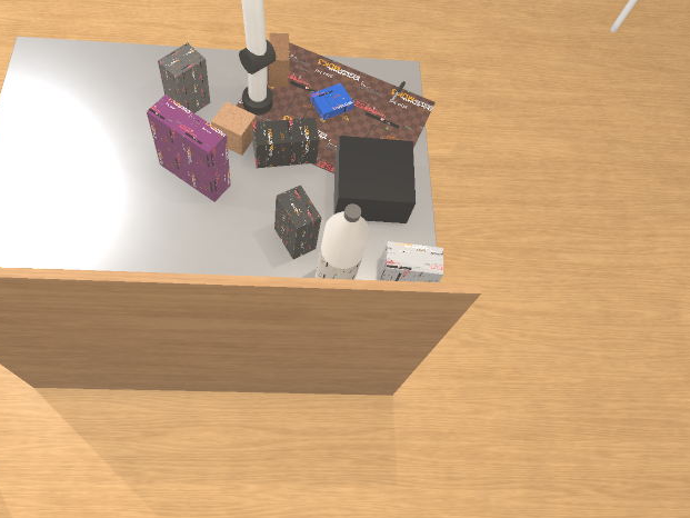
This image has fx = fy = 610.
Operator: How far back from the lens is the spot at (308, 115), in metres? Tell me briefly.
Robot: It's roughly 1.56 m from the lens.
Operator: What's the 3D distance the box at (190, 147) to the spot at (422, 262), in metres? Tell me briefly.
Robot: Just about 0.56 m.
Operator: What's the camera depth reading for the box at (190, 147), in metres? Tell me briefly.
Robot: Roughly 1.27 m from the viewpoint.
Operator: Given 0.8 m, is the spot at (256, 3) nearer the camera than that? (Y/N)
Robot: N
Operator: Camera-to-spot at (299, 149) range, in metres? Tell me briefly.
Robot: Around 1.44 m.
